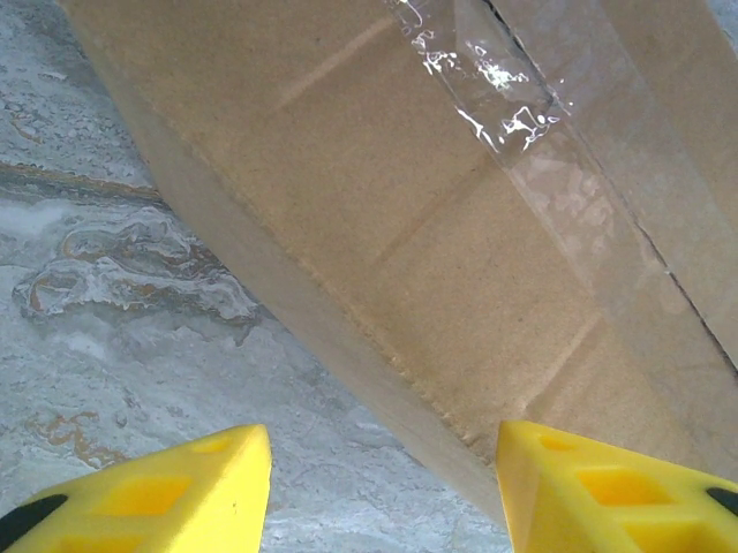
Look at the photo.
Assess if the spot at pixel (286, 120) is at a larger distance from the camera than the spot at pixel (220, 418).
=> nope
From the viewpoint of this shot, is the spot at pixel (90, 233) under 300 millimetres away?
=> yep
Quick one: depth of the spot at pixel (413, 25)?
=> 89 millimetres
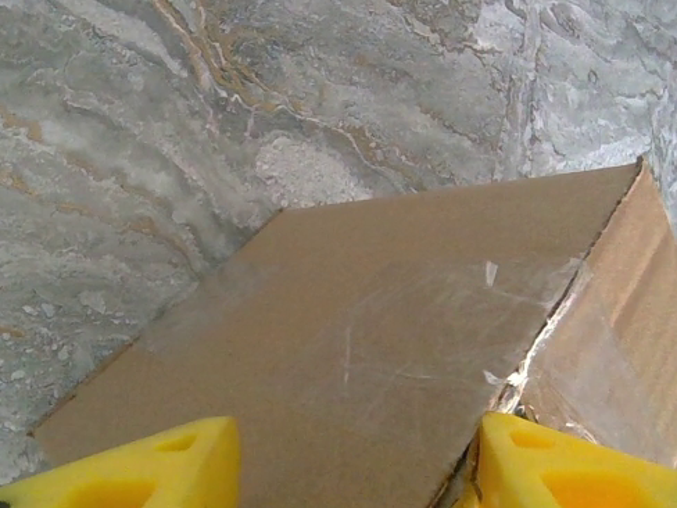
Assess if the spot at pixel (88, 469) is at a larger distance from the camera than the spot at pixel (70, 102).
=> nope
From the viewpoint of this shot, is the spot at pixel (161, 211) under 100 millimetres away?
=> nope
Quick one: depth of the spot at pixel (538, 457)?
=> 72 millimetres
